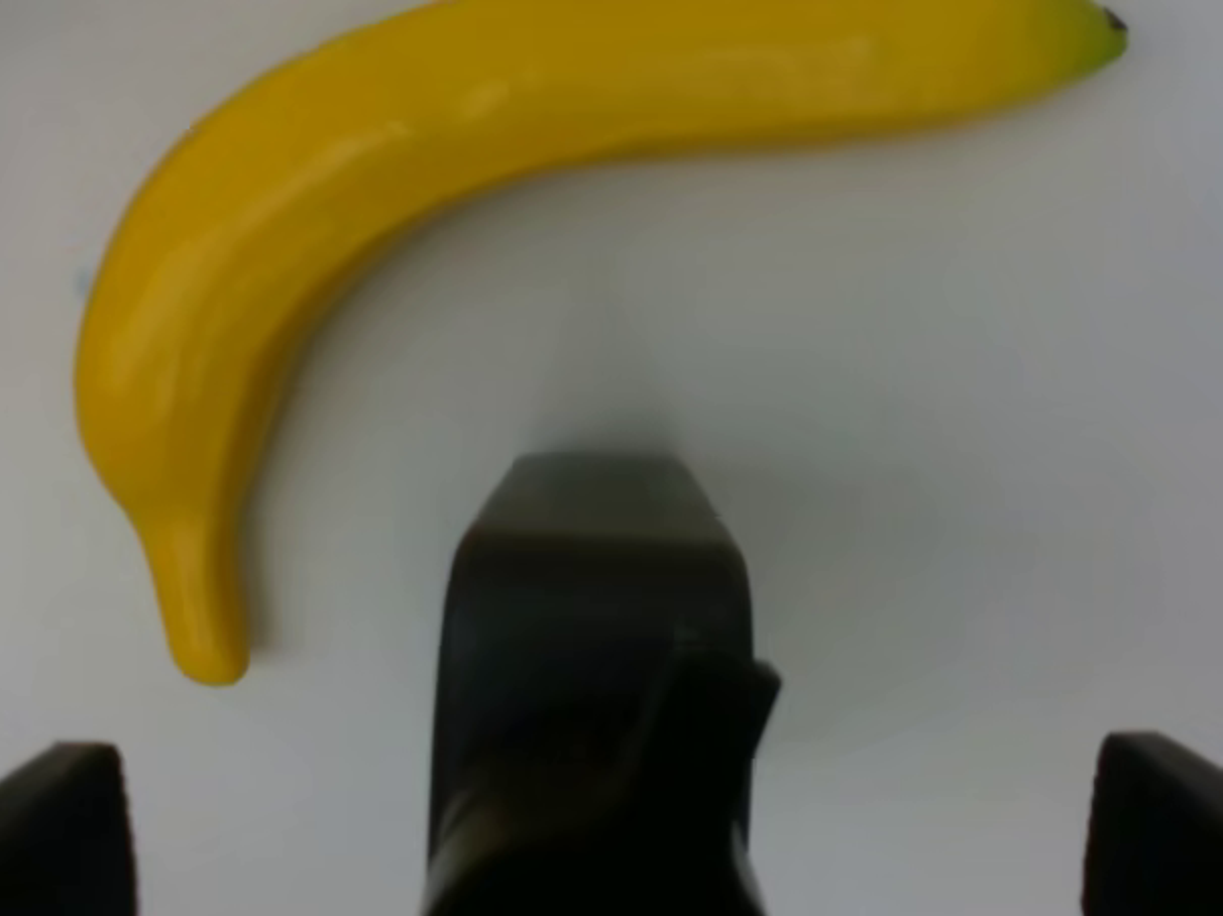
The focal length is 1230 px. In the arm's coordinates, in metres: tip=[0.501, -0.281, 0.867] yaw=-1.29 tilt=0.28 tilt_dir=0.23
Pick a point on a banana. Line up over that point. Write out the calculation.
Banana: at (430, 105)
Going straight down, the gripper lands at: (607, 793)
Error right in the image ≈ -0.023 m
Error up in the image ≈ 0.083 m
Image right, in the arm's axes = (cos(yaw), sin(yaw)) = (cos(-1.29), sin(-1.29)) = (0.277, -0.961)
Image up, in the arm's axes = (-sin(yaw), cos(yaw)) = (0.961, 0.277)
Move = error right · image right + error up · image up = -0.023 · (0.277, -0.961) + 0.083 · (0.961, 0.277) = (0.073, 0.045) m
Goal = tip + move = (0.501, -0.281) + (0.073, 0.045) = (0.574, -0.236) m
Length of the move = √(0.073² + 0.045²) = 0.086 m
Lined up to begin with (within 0.02 m)? 0.086 ≥ 0.02, so no
